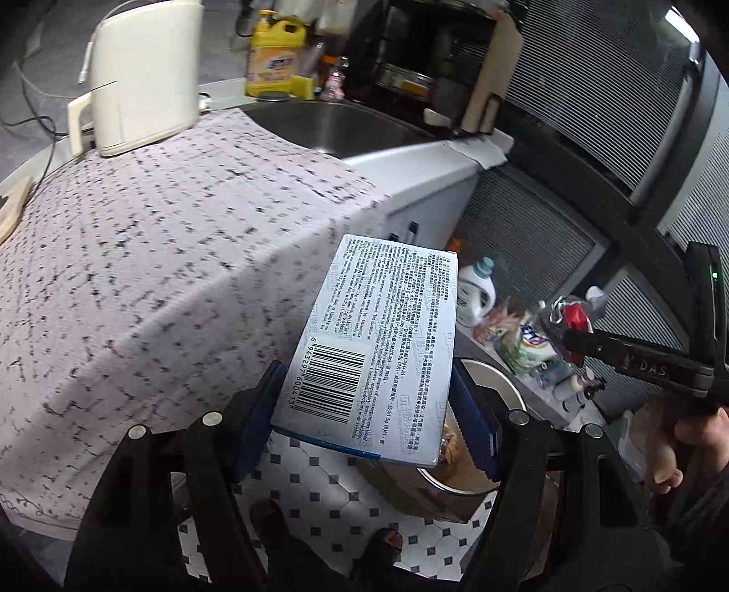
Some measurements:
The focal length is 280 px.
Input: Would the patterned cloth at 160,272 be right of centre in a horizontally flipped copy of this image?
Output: yes
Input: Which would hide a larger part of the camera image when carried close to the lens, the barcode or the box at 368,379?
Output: the box
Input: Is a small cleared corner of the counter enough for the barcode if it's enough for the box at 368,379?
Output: yes
